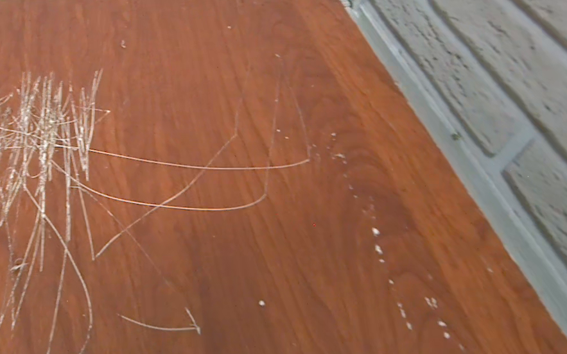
* **distant one of the point at (417,315), the point at (70,300):** The point at (417,315)
* **farther item, the point at (494,26) vs the point at (460,238):** The point at (494,26)
* **the point at (18,141) distance from lens:** 26.7 centimetres
* **depth order the point at (100,42) vs the point at (463,125) - farther:** The point at (463,125)
* **the point at (460,238) → the point at (70,300) length:** 23.4 centimetres
* **the point at (417,315)–the point at (463,125) distance:** 20.5 centimetres
